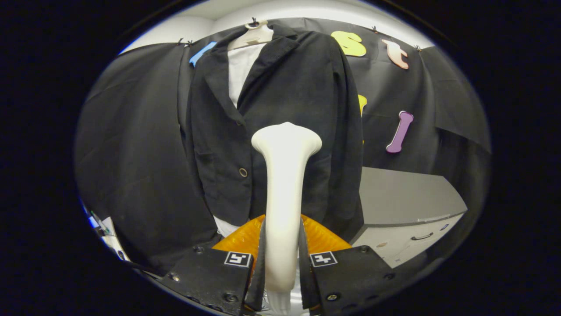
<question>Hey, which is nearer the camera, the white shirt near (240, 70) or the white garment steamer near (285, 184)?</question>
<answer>The white garment steamer is in front.</answer>
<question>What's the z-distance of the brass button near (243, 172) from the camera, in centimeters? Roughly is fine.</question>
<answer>Estimated at 28 centimeters.</answer>
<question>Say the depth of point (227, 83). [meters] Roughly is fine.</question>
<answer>About 0.26 meters.</answer>
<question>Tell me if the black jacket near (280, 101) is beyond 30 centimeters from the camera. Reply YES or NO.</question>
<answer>NO</answer>
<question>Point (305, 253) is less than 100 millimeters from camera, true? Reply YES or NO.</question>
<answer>YES</answer>
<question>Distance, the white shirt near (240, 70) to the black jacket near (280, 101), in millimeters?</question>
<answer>Just about 147 millimeters.</answer>
